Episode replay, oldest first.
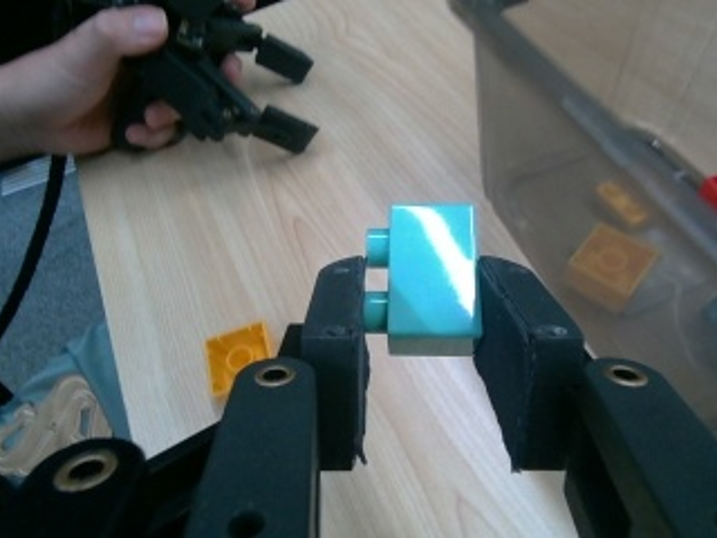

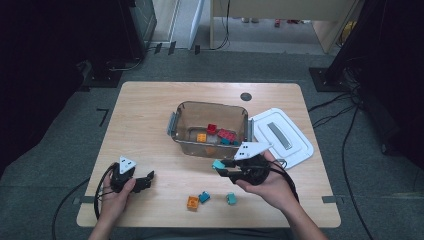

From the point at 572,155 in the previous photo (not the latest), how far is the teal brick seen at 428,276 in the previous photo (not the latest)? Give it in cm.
11.1 cm

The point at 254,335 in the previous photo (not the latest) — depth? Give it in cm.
24.8 cm

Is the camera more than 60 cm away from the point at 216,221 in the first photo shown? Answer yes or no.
no

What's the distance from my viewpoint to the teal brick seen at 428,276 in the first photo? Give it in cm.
9.5 cm

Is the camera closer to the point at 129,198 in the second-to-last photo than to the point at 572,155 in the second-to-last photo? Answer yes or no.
no

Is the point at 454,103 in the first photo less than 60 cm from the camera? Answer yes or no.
yes

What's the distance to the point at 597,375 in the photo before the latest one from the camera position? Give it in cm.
6.8 cm

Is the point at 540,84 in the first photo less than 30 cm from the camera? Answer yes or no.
yes

